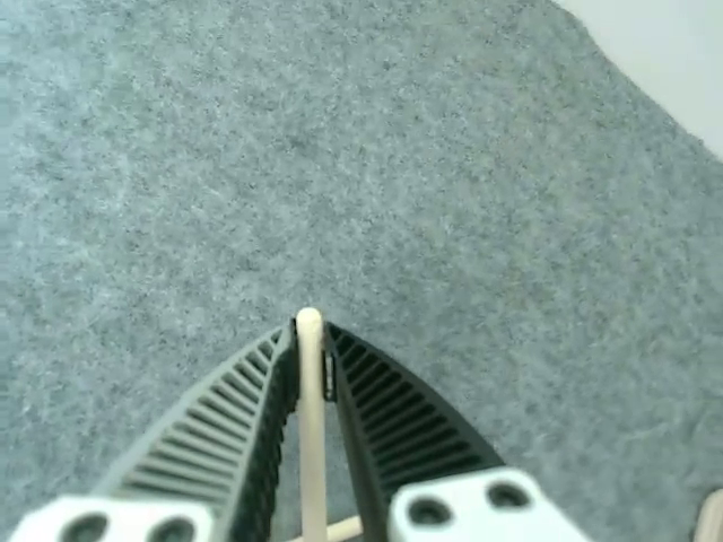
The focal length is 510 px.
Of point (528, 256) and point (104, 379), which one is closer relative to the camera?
point (104, 379)

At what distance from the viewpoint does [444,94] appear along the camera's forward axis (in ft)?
0.831

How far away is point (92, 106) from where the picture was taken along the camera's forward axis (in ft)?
0.644

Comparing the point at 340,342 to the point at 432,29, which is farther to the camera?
the point at 432,29

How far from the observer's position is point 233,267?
0.193 m

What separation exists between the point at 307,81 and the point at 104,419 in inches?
6.29

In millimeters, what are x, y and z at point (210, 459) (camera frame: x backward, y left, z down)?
(-87, 25, 31)

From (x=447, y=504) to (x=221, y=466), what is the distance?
3.8cm

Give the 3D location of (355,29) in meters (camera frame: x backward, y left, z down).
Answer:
(-0.248, 0.003, -0.119)

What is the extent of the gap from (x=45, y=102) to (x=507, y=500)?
0.206 metres

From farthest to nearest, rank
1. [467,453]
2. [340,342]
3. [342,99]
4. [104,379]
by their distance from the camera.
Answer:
[342,99] → [104,379] → [340,342] → [467,453]

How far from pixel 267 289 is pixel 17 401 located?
86 millimetres

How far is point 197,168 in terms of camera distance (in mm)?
201

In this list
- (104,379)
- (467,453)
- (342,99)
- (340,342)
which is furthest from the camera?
(342,99)

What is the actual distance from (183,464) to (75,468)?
9.7 centimetres

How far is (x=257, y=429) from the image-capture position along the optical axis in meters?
0.094

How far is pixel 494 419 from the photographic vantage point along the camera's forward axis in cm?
20.4

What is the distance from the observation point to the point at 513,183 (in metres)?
0.247

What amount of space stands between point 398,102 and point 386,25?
44 mm

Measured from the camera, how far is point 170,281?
18.6 cm

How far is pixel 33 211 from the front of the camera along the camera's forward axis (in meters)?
0.179

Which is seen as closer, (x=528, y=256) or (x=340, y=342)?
(x=340, y=342)

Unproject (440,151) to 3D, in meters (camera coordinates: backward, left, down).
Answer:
(-0.242, -0.038, -0.058)
